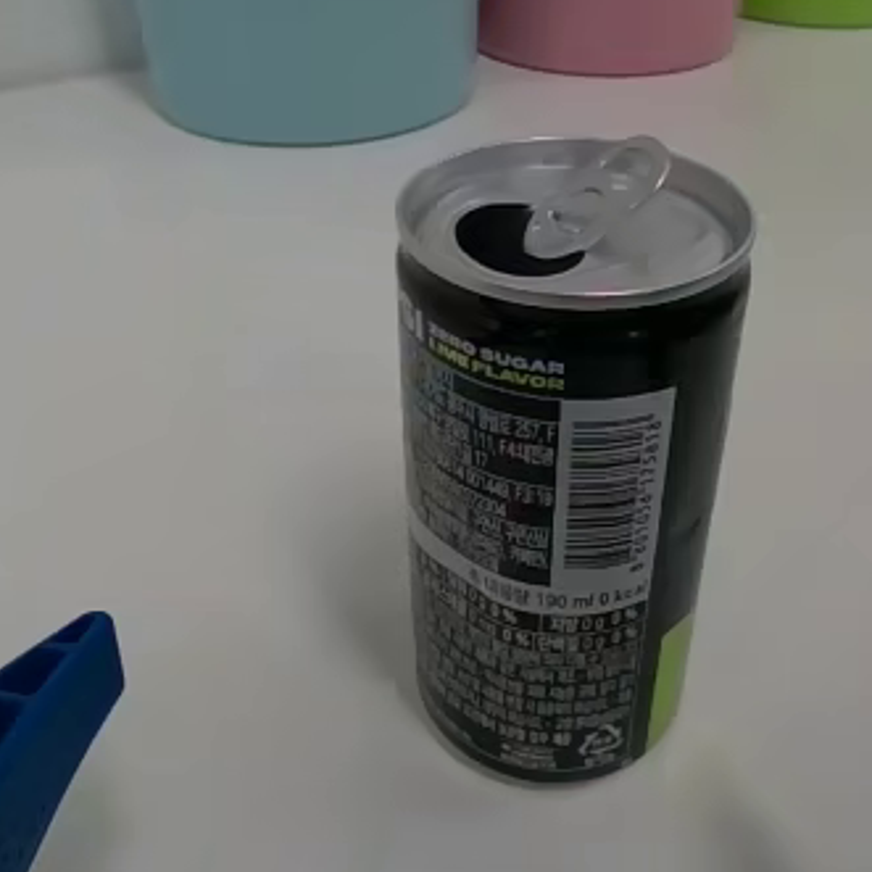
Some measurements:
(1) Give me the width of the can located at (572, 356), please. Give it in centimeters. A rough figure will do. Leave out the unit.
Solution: 5
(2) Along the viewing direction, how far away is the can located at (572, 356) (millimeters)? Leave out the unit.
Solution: 135
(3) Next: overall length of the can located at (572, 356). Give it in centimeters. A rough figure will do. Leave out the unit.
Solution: 11
